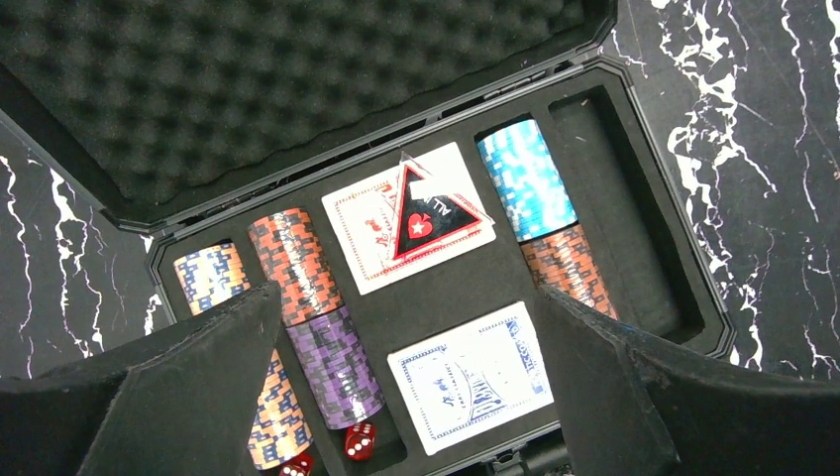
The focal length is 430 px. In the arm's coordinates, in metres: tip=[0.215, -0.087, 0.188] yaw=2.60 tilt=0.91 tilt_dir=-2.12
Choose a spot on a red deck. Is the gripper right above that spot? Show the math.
Red deck: at (368, 248)
Going straight down, the gripper lands at: (406, 278)
Offset right in the picture: about -0.022 m
Offset up in the picture: about 0.018 m
Picture right, in the arm's axes = (cos(yaw), sin(yaw)) = (cos(2.60), sin(2.60)) = (-0.857, 0.516)
Picture up, in the arm's axes = (-sin(yaw), cos(yaw)) = (-0.516, -0.857)
Move = offset right * picture right + offset up * picture up = -0.022 * (-0.857, 0.516) + 0.018 * (-0.516, -0.857) = (0.010, -0.027) m
Target = tip + move = (0.215, -0.087) + (0.010, -0.027) = (0.225, -0.114) m
Distance to move = sqrt(0.010^2 + (-0.027)^2) = 0.029 m
Lined up (within 0.02 m)? 0.029 >= 0.02, so no
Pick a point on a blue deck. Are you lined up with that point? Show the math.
Blue deck: at (471, 377)
Going straight down, the gripper lands at: (406, 278)
Offset right in the picture: about 0.040 m
Offset up in the picture: about -0.060 m
Picture right, in the arm's axes = (cos(yaw), sin(yaw)) = (cos(2.60), sin(2.60)) = (-0.857, 0.516)
Picture up, in the arm's axes = (-sin(yaw), cos(yaw)) = (-0.516, -0.857)
Move = offset right * picture right + offset up * picture up = 0.040 * (-0.857, 0.516) + (-0.060) * (-0.516, -0.857) = (-0.003, 0.072) m
Target = tip + move = (0.215, -0.087) + (-0.003, 0.072) = (0.212, -0.015) m
Distance to move = sqrt((-0.003)^2 + 0.072^2) = 0.072 m
Lined up (within 0.02 m)? 0.072 >= 0.02, so no
